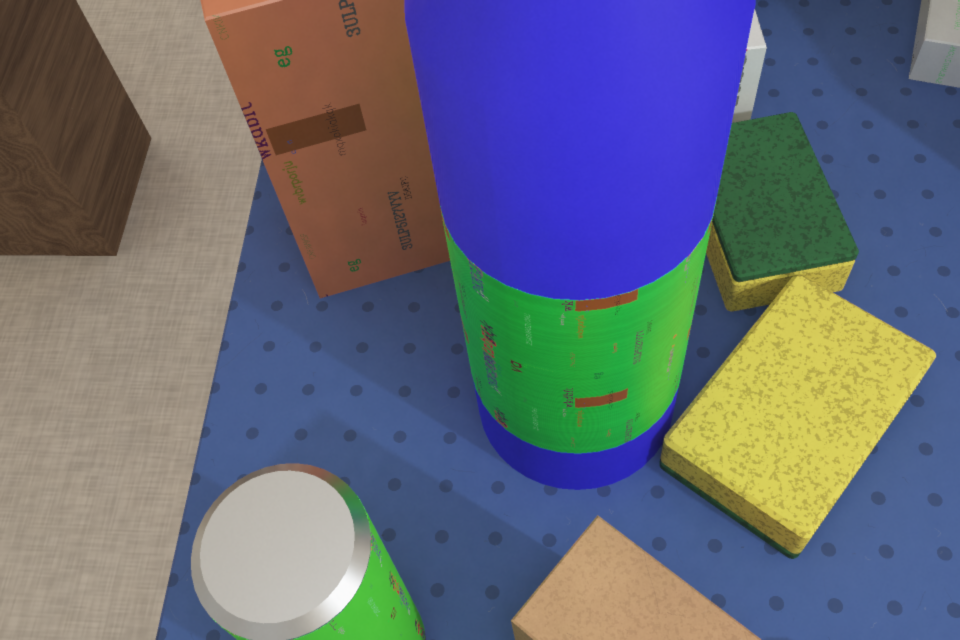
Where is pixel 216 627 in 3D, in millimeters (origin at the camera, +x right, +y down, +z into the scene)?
(-109, 127, 409)

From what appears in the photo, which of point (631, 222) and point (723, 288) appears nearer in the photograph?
point (631, 222)

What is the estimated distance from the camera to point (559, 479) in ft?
1.374

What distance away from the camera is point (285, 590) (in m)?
0.278

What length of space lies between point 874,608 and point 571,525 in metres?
0.123

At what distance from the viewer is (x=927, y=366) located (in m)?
0.413

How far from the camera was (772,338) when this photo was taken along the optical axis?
1.391 feet

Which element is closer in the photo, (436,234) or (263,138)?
(263,138)

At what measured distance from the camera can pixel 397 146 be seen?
413mm

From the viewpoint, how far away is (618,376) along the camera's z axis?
0.340 metres

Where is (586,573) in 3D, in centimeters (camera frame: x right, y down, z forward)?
(3.6, 8.5, 33.3)

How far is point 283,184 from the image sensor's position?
41.2 cm

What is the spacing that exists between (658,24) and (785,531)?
23.8 centimetres

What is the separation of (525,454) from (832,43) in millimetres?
305

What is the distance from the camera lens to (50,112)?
137.3 centimetres

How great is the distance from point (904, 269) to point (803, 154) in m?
0.073

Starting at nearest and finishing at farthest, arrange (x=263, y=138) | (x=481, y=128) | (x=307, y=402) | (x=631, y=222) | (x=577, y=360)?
(x=481, y=128)
(x=631, y=222)
(x=577, y=360)
(x=263, y=138)
(x=307, y=402)

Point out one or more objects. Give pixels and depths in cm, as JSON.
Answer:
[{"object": "sponge", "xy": [794, 413], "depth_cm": 40.6}]
